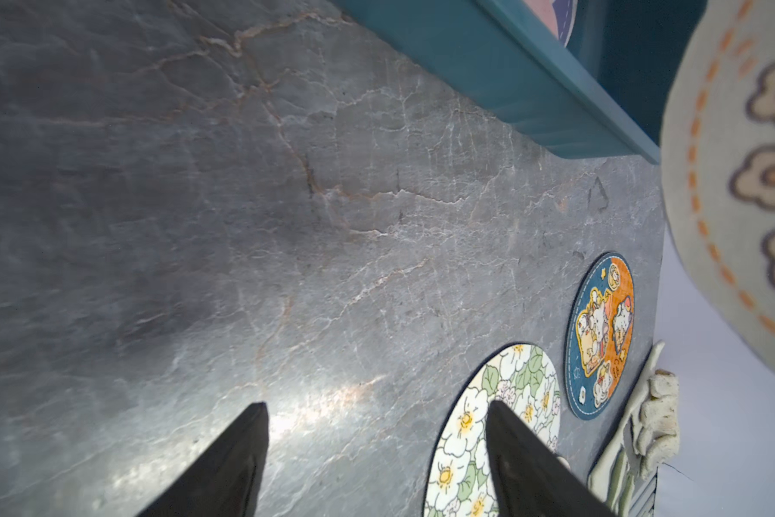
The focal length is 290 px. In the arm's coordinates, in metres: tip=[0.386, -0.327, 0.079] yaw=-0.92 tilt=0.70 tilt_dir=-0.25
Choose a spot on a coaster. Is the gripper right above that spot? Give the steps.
Coaster: pixel (600, 327)
Going straight down, the gripper lands at: (304, 358)
Error right in the image: about 0.336 m
Error up in the image: about -0.037 m (measured parallel to the ground, though from here the point appears above the landing spot)
Image right, in the arm's axes = (cos(yaw), sin(yaw)) = (cos(-0.92), sin(-0.92)) = (0.606, -0.796)
Image up, in the arm's axes = (-sin(yaw), cos(yaw)) = (0.796, 0.606)
Move = error right * image right + error up * image up = 0.336 * (0.606, -0.796) + (-0.037) * (0.796, 0.606) = (0.174, -0.290) m
Target = tip + move = (0.386, -0.327) + (0.174, -0.290) = (0.560, -0.617) m
Distance to move = sqrt(0.174^2 + (-0.290)^2) = 0.338 m
Lined up (within 0.02 m)? 0.338 >= 0.02, so no
